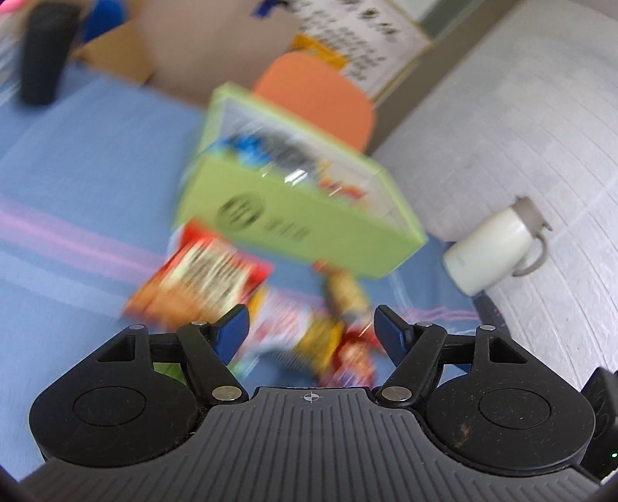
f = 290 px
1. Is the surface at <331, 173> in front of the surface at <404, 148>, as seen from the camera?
Yes
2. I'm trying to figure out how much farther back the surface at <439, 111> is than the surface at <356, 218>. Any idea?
26 inches
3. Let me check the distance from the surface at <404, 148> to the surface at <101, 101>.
41 inches
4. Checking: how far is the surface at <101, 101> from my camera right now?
10 inches
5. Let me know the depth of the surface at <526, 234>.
20 inches
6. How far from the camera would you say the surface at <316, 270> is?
13 inches
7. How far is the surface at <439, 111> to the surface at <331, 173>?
31 inches
